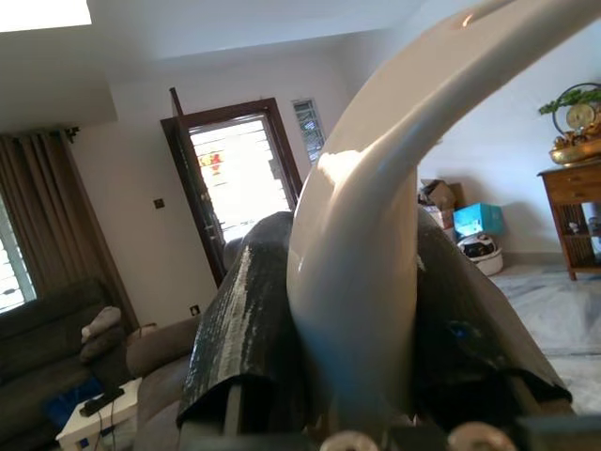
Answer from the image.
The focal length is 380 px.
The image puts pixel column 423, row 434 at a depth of 0.067 metres.
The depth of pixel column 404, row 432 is 0.066 metres.
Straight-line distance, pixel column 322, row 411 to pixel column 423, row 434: 0.019 metres.
